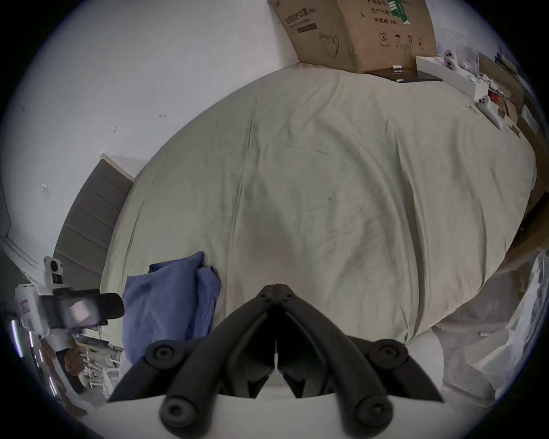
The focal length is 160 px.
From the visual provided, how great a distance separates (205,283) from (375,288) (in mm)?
202

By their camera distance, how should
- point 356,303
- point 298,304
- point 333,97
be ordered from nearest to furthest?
point 298,304
point 356,303
point 333,97

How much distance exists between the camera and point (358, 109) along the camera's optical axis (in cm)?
24.4

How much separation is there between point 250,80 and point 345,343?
45.09 inches

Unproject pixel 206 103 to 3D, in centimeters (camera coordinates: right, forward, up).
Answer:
(-43.0, 79.0, 73.3)

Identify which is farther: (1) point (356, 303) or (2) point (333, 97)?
(2) point (333, 97)

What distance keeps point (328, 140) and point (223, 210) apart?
20.5cm

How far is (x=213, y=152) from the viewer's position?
0.38 m

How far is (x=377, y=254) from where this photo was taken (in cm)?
13.7

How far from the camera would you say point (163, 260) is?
27.3cm

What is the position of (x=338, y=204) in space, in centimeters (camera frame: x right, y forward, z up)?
(7.4, 17.9, 1.8)

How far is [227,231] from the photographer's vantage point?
230 mm

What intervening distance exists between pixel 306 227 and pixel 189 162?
425 mm

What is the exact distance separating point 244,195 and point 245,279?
0.13m

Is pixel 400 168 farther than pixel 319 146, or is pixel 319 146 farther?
pixel 319 146

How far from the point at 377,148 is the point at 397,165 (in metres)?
0.04

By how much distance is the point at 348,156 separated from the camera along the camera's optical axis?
0.20 m

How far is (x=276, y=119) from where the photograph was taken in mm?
334

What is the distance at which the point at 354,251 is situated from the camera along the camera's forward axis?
0.15 metres

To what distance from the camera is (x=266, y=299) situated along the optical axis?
0.09 m

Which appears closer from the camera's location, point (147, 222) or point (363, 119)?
point (363, 119)

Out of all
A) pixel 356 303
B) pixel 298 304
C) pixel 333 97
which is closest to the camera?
pixel 298 304

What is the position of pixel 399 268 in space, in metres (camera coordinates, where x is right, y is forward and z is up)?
(0.118, 0.120, -0.046)
